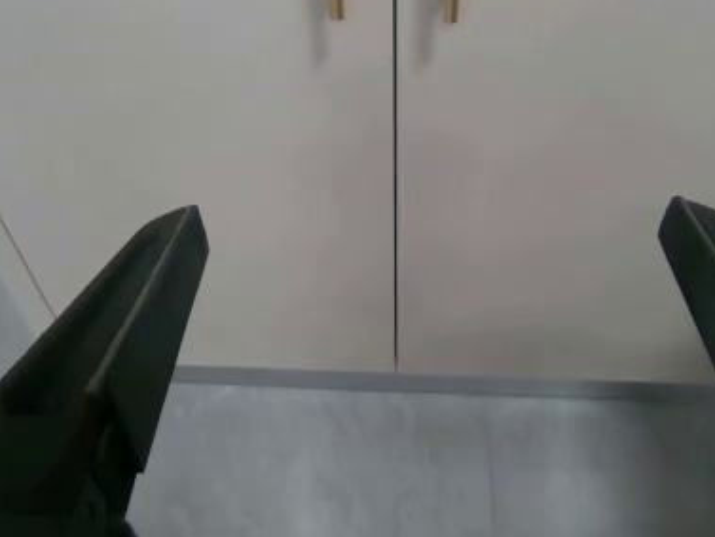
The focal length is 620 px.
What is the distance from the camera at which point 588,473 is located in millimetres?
717

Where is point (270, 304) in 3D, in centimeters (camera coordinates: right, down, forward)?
(-9.0, 3.7, 65.6)

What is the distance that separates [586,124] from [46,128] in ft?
1.454

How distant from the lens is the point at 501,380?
0.758 metres

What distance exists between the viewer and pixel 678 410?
30.03 inches

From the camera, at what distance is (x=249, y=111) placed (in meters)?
0.497

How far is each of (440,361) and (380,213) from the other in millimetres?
221

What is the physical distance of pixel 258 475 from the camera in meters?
0.740

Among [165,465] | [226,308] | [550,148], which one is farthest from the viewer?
[165,465]

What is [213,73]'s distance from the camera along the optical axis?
475 mm

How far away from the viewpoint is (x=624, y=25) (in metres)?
0.418

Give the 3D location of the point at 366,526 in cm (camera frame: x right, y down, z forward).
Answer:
(1.1, 28.6, 69.7)

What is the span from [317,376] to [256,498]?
0.155m

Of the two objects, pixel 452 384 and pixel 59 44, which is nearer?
pixel 59 44

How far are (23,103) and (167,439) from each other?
0.437 meters

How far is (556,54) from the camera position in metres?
0.438

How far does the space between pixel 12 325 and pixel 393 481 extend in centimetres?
44.8

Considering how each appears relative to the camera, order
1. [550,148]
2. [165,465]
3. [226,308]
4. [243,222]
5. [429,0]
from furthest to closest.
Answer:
[165,465] → [226,308] → [243,222] → [550,148] → [429,0]

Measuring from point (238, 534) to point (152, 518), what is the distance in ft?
0.328

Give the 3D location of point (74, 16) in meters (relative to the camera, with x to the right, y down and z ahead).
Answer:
(-0.206, -0.185, 0.456)

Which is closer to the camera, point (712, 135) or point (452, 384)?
point (712, 135)

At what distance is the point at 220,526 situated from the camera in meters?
0.707

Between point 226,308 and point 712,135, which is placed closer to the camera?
point 712,135
